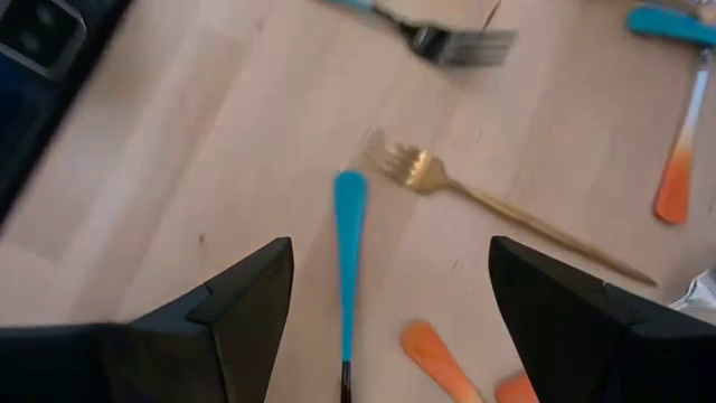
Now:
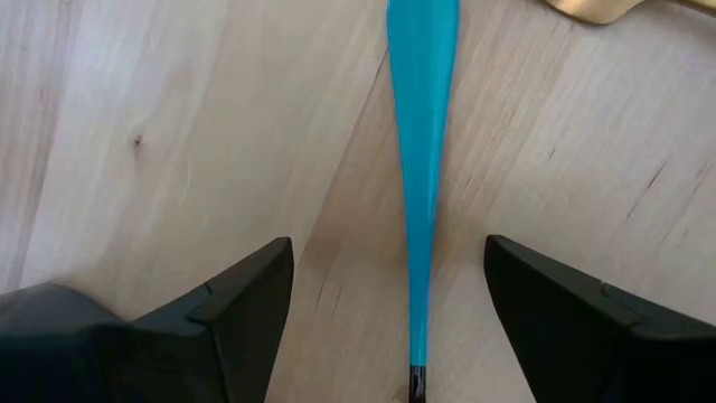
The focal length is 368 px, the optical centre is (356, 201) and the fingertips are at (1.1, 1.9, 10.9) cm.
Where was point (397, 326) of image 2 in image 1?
[335, 338]
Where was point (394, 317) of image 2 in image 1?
[334, 333]
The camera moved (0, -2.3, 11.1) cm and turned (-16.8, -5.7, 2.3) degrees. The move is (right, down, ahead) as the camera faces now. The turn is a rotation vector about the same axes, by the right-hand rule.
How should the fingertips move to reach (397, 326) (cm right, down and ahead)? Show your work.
Match in image 1: (335, 338)
Lens distortion: small
Without the rotation = (335, 338) rotated by (16.8, 5.7, -2.3) degrees = (375, 224)
Shift in y = 224 - 326 = -102 px
Pixels from centre = 224 - 201 = 23 px
Depth = (focal length · move down - pixels from centre · move ahead) / shift = (368 · (-2.3) - 23 · 11.1) / (-102) = (-846.4 - 255.3) / (-102) = -1101.7 / (-102) = 10.8 cm
Right of the camera = (x - centre x) · depth / focal length = (397 - 356) · 10.8 / 368 = 1.2 cm
Down from the camera = (y - centre y) · depth / focal length = (326 - 201) · 10.8 / 368 = 3.7 cm
Offset = (right, down, depth) - fingertips = (1.2, 3.7, 10.8) - (1.1, 1.9, 10.9) = (0.1, 1.8, -0.1) cm
Between the fingers? maybe
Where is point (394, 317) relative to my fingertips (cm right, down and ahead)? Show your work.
Match in image 1: (334, 333)
Lens distortion: small
Without the rotation = (334, 333) rotated by (16.8, 5.7, -2.3) degrees = (374, 220)
Shift in y = 220 - 317 = -97 px
Pixels from centre = 220 - 201 = 19 px
Depth = (focal length · move down - pixels from centre · move ahead) / shift = (368 · (-2.3) - 19 · 11.1) / (-97) = (-846.4 - 210.9) / (-97) = -1057.3 / (-97) = 10.9 cm
Right of the camera = (x - centre x) · depth / focal length = (394 - 356) · 10.9 / 368 = 1.1 cm
Down from the camera = (y - centre y) · depth / focal length = (317 - 201) · 10.9 / 368 = 3.4 cm
Offset = (right, down, depth) - fingertips = (1.1, 3.4, 10.9) - (1.1, 1.9, 10.9) = (0.0, 1.5, 0.0) cm
Between the fingers? maybe
